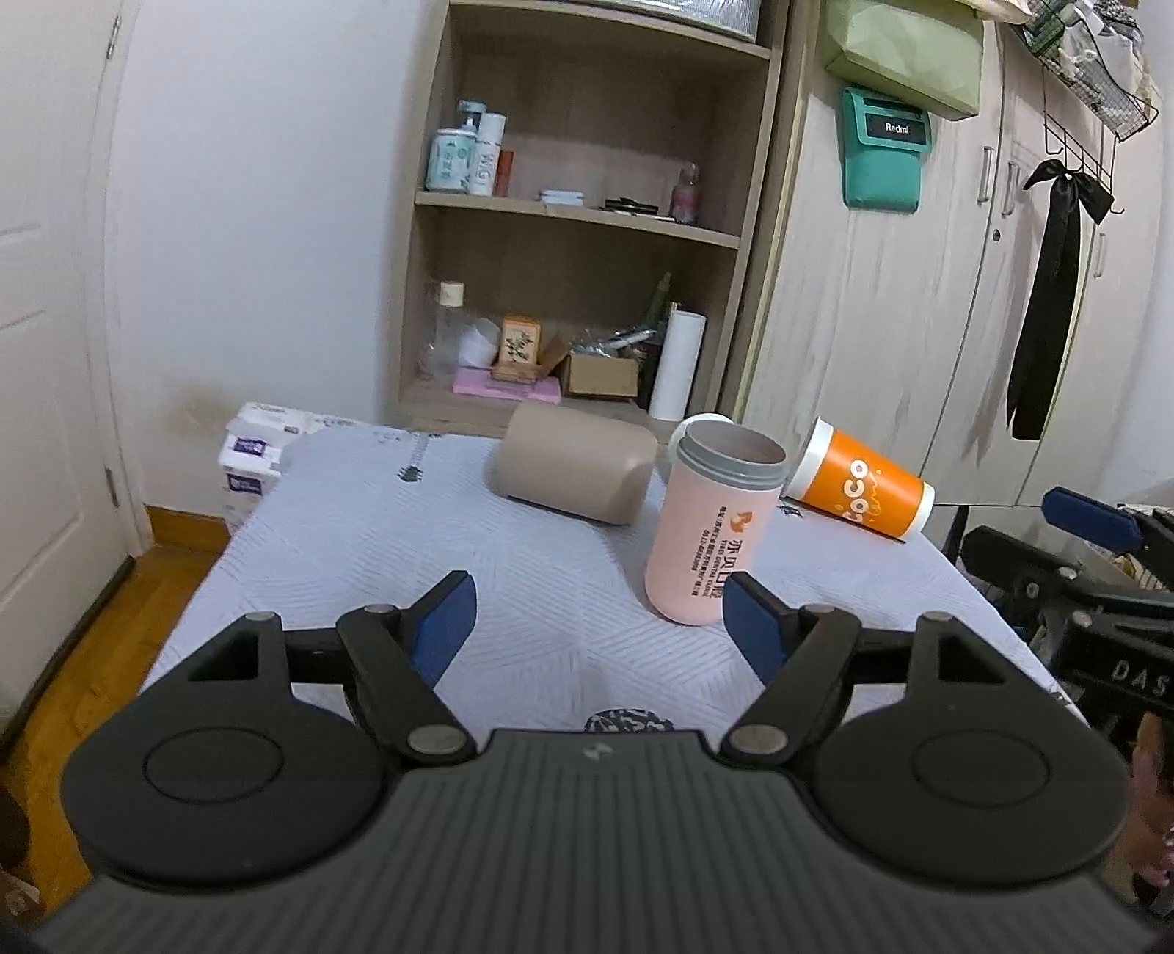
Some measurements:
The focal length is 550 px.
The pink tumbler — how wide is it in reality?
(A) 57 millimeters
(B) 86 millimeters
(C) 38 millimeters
A

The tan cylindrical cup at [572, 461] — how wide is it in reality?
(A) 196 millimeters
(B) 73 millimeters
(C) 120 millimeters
B

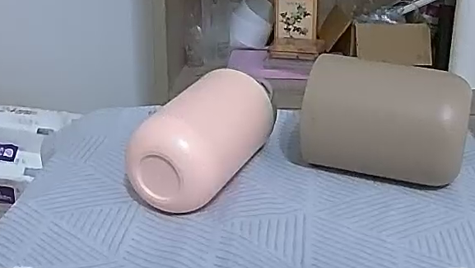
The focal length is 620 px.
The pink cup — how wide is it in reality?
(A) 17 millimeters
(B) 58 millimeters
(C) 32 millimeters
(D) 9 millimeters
B

